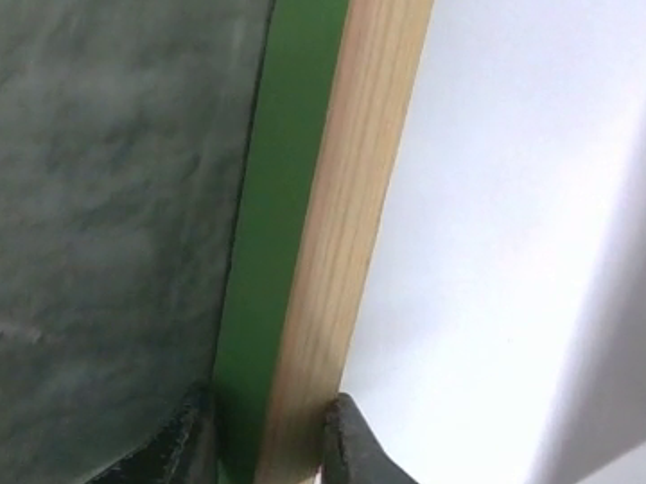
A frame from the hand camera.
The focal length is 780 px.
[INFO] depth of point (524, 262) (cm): 19.3
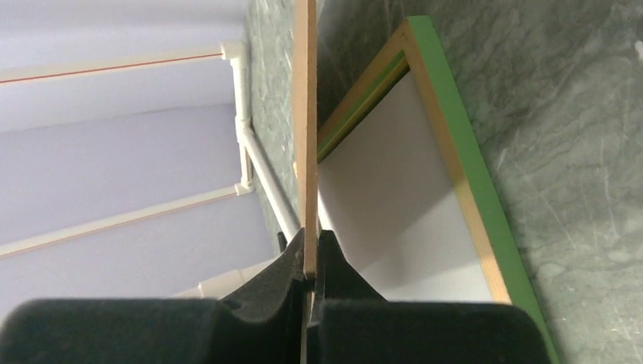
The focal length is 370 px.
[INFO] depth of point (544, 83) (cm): 19.2
